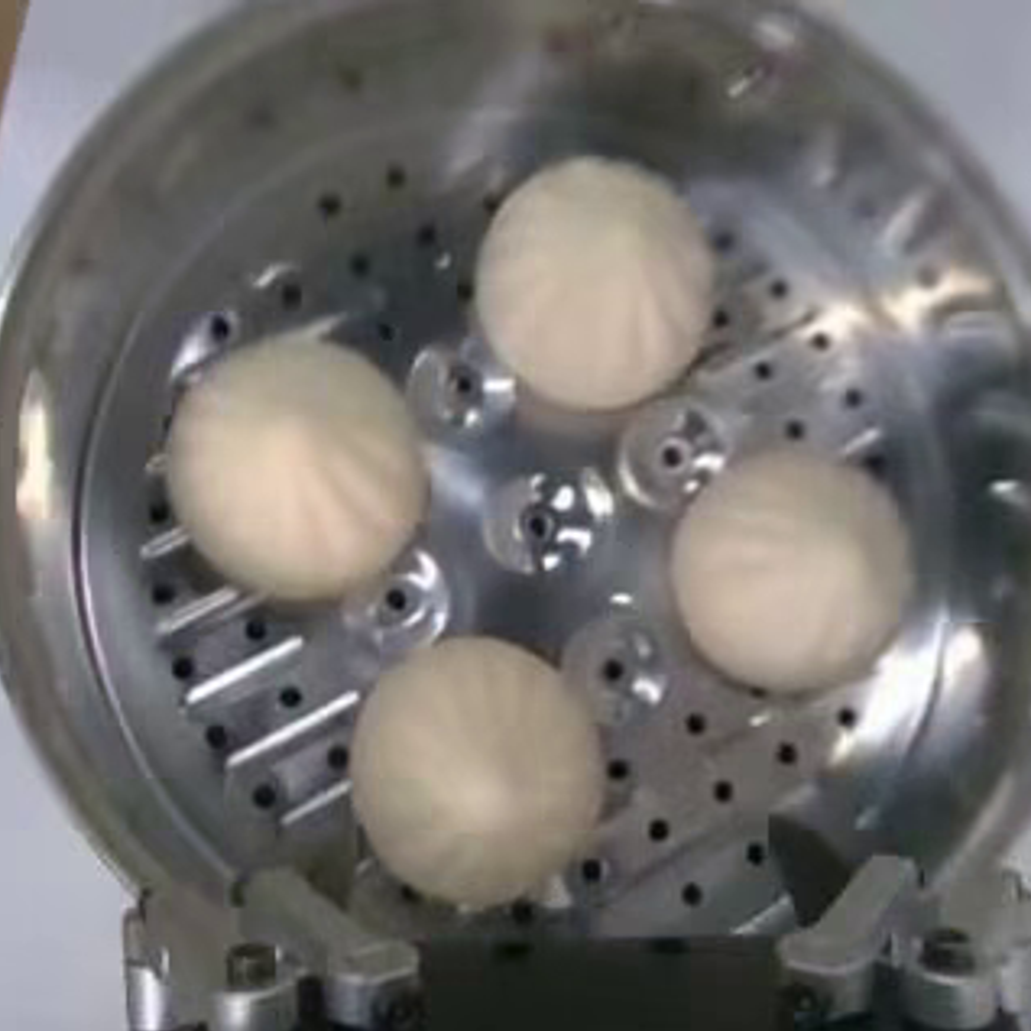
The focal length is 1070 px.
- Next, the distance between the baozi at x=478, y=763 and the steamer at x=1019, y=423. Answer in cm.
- roughly 18.5 centimeters
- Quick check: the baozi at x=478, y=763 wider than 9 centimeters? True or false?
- false
